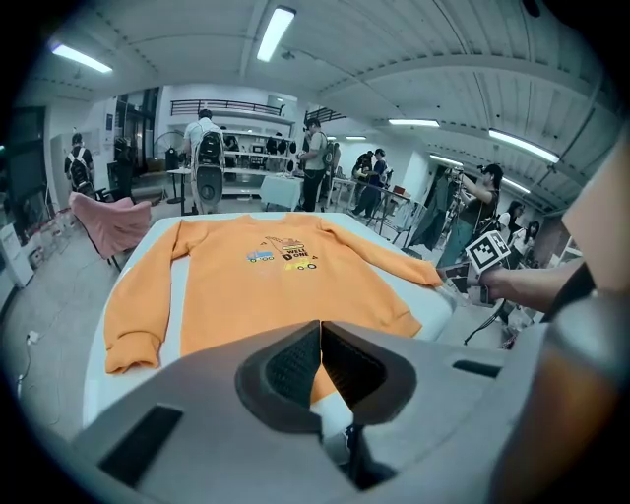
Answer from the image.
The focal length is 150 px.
Query: How far away does the spot at pixel (329, 235) sit from the point where this was shot? I need it in cm. Reply in plain English.
Result: The camera is 44.8 cm from the spot at pixel (329, 235).
Query: How far away does the spot at pixel (306, 300) sit from the point where this was shot? I need it in cm. Reply in plain English.
Result: The camera is 24.6 cm from the spot at pixel (306, 300).
Query: How far away does the spot at pixel (270, 256) sit from the point where this was shot? I need it in cm. Reply in plain English.
Result: The camera is 32.3 cm from the spot at pixel (270, 256).
Query: How far away does the spot at pixel (432, 322) sit from the point where this was shot? I need it in cm. Reply in plain English.
Result: The camera is 25.0 cm from the spot at pixel (432, 322).
